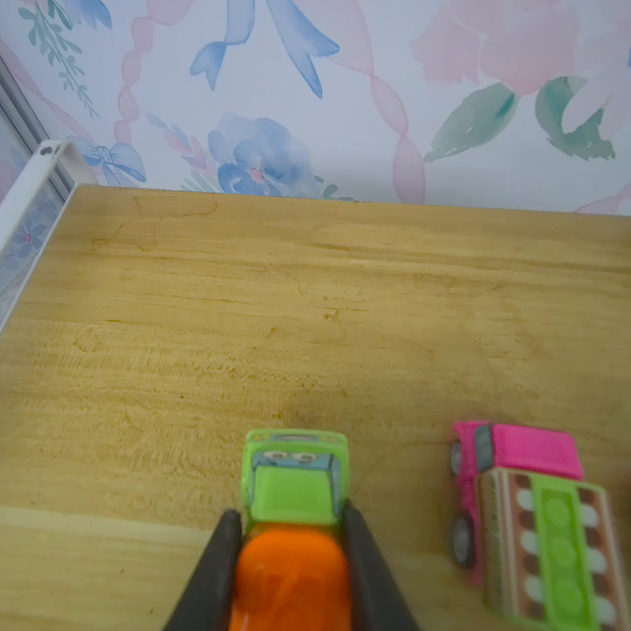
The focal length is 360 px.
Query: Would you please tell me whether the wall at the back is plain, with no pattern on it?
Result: No, it has a floral pattern.
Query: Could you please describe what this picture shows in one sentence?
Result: A gripper's dark fingers are around a bright orange and green item on a wooden surface, with a pink toy truck to the right and a wall patterned with flowers and ribbons behind.
Query: What's the camera's distance to the point located at (291, 560)? [inches]
Result: 2.9
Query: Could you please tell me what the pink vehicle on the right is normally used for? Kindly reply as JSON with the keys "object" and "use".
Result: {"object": "toy truck", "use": "children's play"}
Query: what in-plane offset gets the end effector aligned with the point located at (247, 313) in the wrist cam view
[inches] Count left and down as positive.
Result: 0.6, -1.0
Query: Along the approach direction, how far is the point located at (247, 313) past the fingertips? [inches]
Result: 2.8
